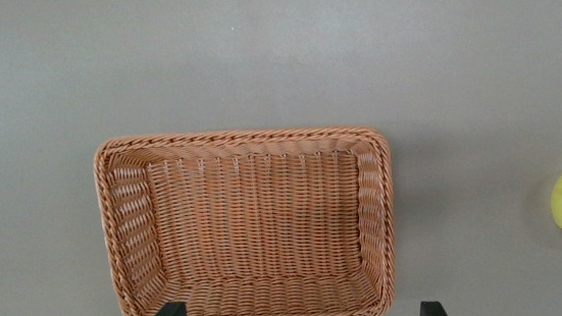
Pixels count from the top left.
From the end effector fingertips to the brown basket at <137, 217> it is 16.0 inches.
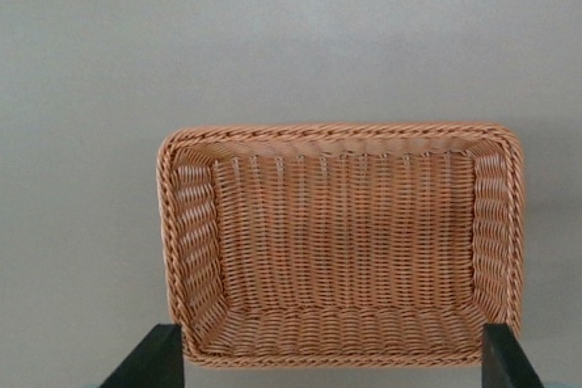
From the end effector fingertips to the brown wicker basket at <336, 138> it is 12.3 inches.
